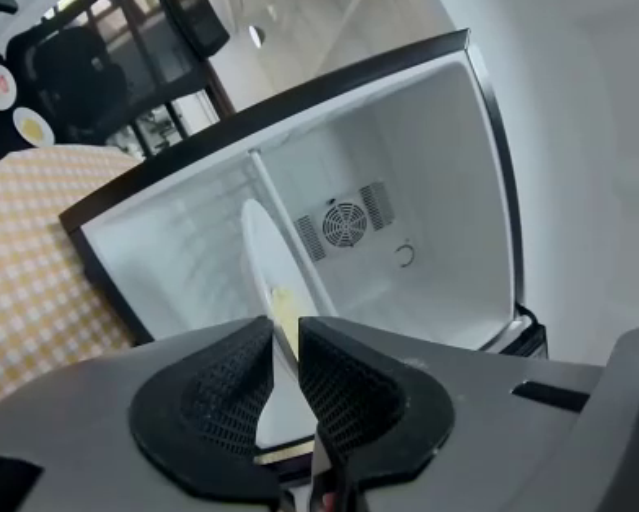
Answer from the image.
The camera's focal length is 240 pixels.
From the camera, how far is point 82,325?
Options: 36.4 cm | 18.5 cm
18.5 cm
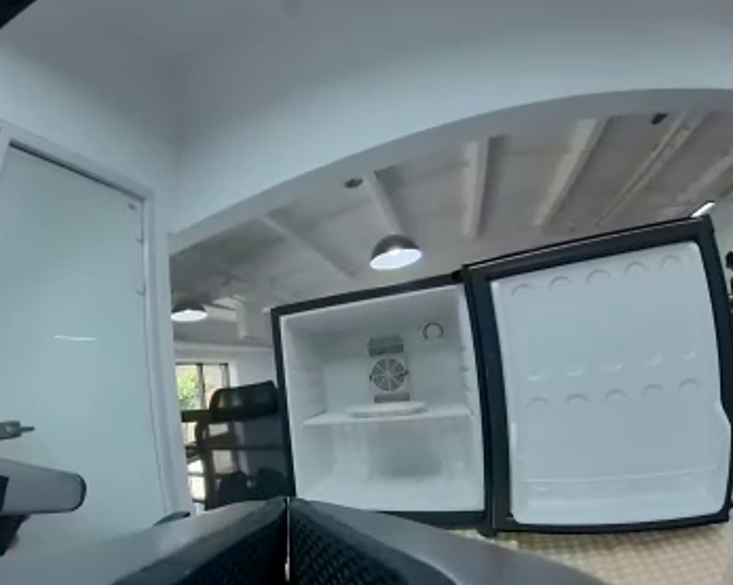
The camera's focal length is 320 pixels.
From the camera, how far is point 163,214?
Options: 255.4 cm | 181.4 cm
181.4 cm
